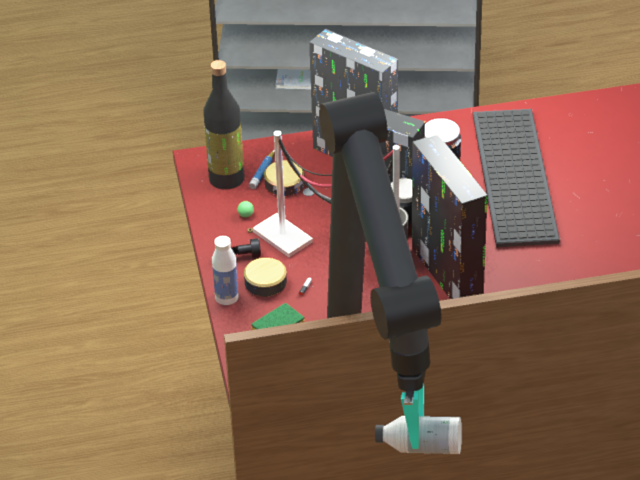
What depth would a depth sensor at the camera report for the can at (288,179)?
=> roughly 13.9 ft
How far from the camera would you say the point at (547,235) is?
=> roughly 13.5 ft
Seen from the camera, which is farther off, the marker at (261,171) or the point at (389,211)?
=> the marker at (261,171)
